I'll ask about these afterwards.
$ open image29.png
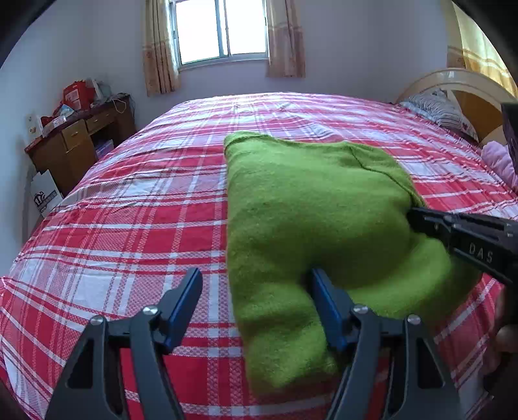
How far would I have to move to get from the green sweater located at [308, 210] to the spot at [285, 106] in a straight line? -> In the real scene, the green sweater located at [308, 210] and the spot at [285, 106] are separated by 0.627 meters, point to point.
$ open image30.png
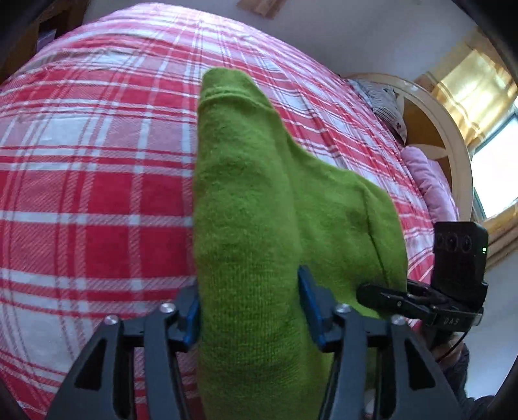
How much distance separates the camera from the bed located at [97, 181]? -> The image puts the bed located at [97, 181] at a depth of 0.107 meters.
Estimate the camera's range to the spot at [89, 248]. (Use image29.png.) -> The spot at [89, 248] appears at a camera distance of 0.162 meters.
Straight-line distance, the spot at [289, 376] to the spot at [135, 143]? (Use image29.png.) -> The spot at [135, 143] lies at a distance from the spot at [289, 376] of about 0.550 meters.
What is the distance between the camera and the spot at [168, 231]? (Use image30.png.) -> In camera coordinates, the spot at [168, 231] has a depth of 0.123 meters.
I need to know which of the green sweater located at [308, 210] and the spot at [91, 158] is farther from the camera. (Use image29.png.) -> Measured from the camera, the farther of the green sweater located at [308, 210] and the spot at [91, 158] is the spot at [91, 158].
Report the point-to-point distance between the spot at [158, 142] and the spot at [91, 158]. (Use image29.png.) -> Measured in 3D, the distance from the spot at [158, 142] to the spot at [91, 158] is 1.314 meters.
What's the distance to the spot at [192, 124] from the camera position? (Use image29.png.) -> Seen from the camera, the spot at [192, 124] lies at a depth of 0.490 meters.
